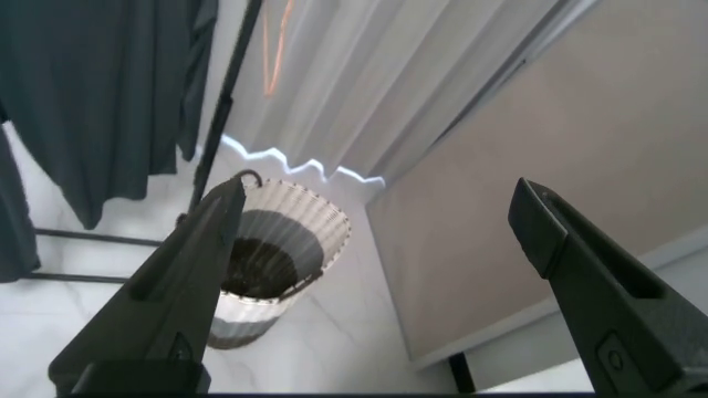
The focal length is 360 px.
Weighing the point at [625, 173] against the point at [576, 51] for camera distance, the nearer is the point at [625, 173].
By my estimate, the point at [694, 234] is 827 mm from the camera.
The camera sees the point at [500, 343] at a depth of 1253 mm.
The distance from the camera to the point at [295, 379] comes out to 1197 mm.
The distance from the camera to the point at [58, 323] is 964 mm.
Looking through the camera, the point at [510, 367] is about 1218 mm away.
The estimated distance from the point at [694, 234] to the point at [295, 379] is 1188 mm.
